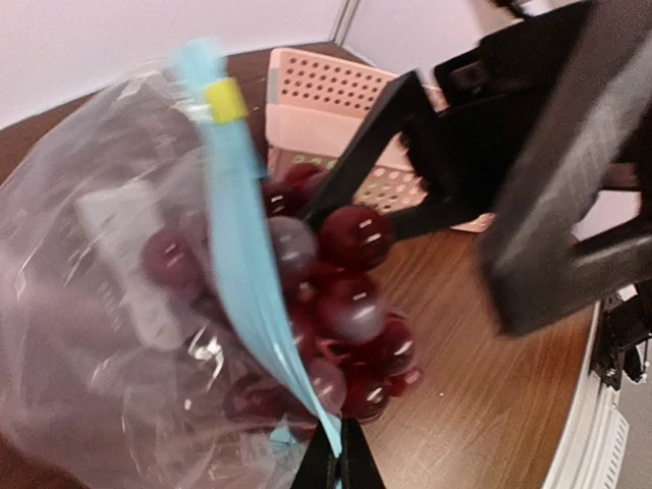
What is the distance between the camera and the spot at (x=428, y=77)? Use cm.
61.6
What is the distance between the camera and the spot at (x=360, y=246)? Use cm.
10.1
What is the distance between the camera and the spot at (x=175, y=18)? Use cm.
39.2
